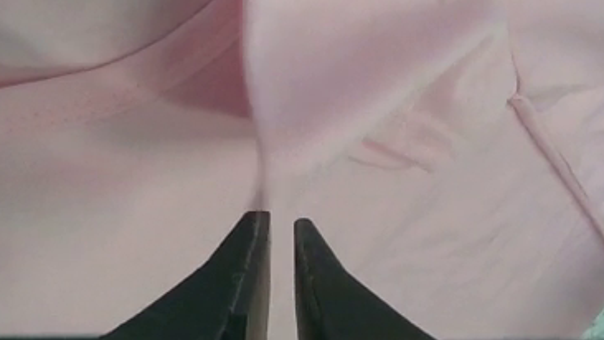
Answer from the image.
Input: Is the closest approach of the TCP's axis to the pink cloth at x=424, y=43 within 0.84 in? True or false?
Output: False
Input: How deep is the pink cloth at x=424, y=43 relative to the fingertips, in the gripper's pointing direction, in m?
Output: 0.086 m
